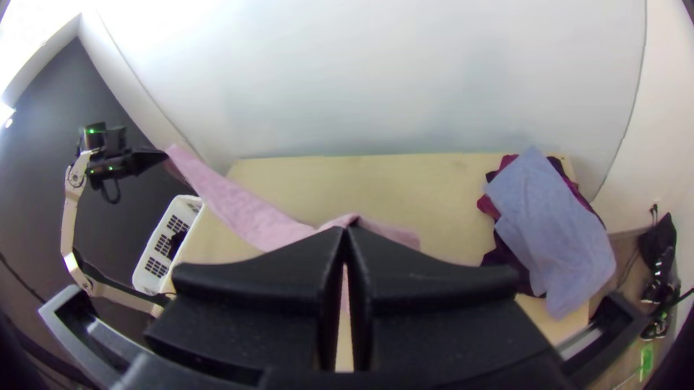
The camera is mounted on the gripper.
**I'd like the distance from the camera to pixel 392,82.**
around 58.1 centimeters

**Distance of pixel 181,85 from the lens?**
around 81.8 centimeters

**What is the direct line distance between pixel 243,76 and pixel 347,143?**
around 39.9 centimeters

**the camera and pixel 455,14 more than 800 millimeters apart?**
no

